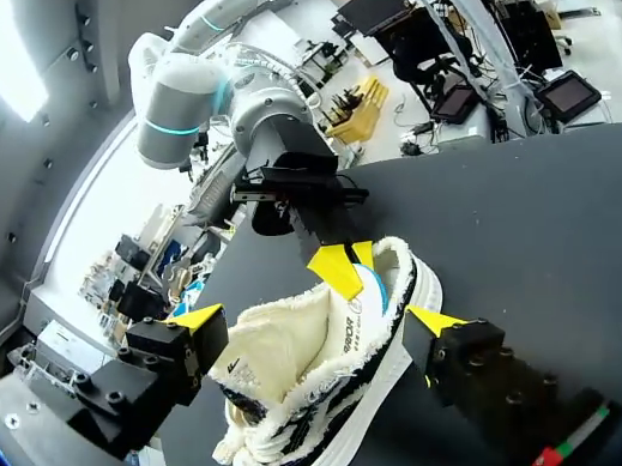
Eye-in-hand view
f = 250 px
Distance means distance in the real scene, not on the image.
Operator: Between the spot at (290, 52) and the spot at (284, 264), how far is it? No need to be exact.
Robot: 6434 millimetres
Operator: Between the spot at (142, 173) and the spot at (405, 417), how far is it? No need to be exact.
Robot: 4868 millimetres
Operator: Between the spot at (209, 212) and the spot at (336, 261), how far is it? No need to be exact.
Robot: 1164 millimetres
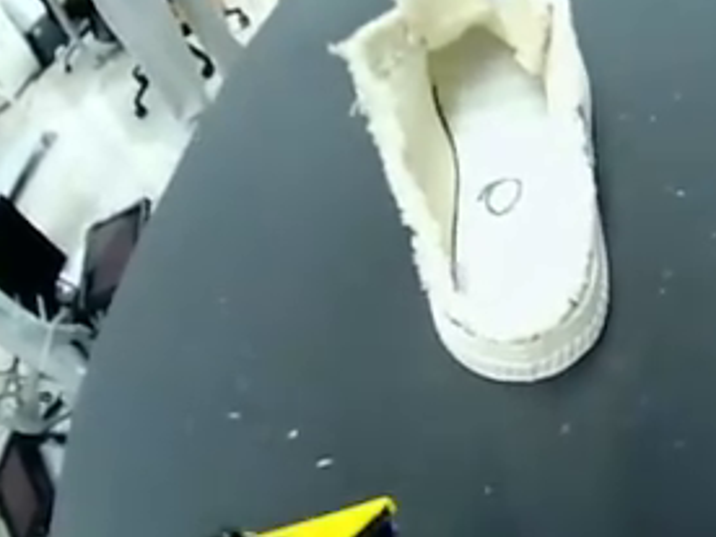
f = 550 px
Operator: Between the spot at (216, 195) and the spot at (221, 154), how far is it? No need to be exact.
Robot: 44 millimetres
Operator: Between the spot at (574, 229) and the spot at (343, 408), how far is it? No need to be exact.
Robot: 131 millimetres
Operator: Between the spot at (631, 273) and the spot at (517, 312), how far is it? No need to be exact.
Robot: 73 millimetres
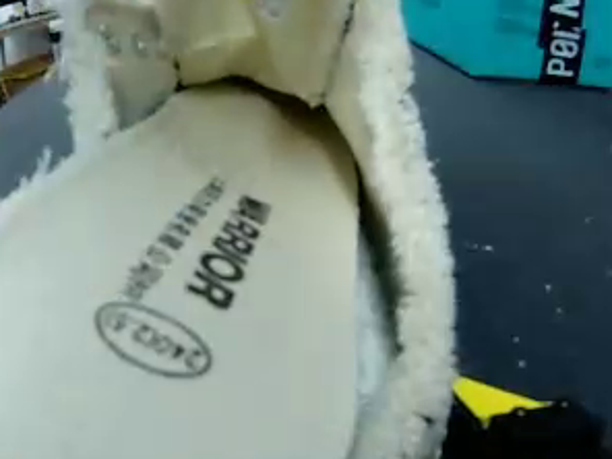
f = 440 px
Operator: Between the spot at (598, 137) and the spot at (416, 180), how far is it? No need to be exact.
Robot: 287 millimetres
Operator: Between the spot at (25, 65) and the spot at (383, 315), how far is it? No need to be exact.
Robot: 3303 millimetres
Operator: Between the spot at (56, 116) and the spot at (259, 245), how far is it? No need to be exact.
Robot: 325 millimetres
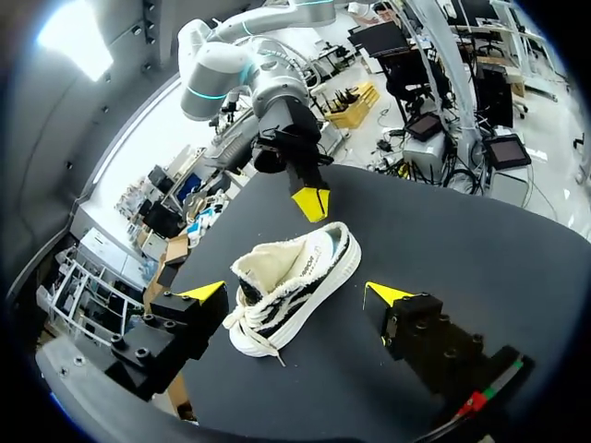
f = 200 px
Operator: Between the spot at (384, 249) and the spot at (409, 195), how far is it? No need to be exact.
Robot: 105 millimetres
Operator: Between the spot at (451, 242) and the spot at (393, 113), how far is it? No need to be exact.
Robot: 2226 millimetres
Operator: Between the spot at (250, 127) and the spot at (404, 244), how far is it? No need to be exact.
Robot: 1596 millimetres
